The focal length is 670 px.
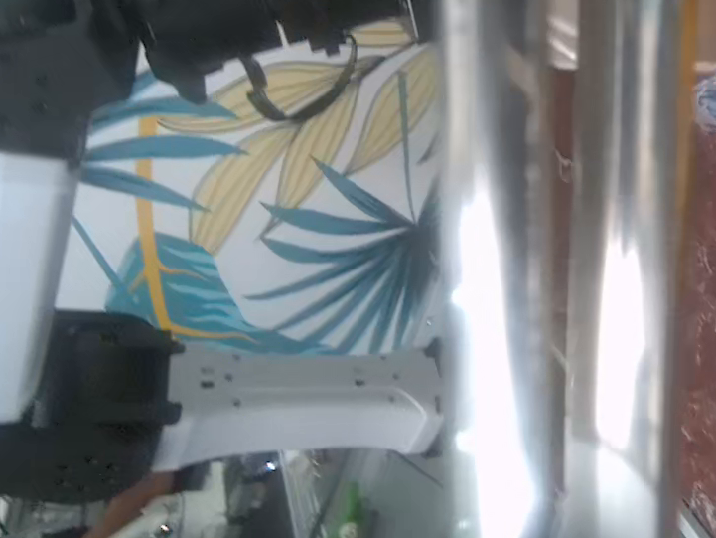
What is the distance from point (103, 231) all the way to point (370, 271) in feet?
0.962

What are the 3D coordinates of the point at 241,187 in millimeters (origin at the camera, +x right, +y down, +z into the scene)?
(-118, -88, 797)

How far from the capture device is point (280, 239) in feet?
2.763

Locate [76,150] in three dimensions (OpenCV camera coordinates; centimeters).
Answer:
(-11.9, -5.2, 34.1)

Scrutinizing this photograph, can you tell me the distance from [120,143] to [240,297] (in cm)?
21.7

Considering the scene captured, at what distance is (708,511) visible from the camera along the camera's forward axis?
0.475 m

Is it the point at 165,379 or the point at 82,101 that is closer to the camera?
the point at 82,101

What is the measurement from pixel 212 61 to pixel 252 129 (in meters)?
0.446

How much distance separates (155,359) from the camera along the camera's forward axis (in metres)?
0.507

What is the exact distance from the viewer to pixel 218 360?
0.524 m

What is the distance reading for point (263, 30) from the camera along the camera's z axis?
31.3cm

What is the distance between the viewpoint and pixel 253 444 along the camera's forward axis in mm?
534

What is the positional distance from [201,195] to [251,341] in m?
0.196

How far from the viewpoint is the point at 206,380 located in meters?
0.511

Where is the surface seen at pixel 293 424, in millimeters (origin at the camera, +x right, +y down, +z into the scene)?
(-38, 98, 534)

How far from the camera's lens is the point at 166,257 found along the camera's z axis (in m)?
0.820

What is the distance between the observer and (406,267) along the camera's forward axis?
3.003ft

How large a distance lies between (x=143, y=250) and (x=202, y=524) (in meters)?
0.855

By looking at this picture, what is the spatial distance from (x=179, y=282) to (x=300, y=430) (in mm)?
350
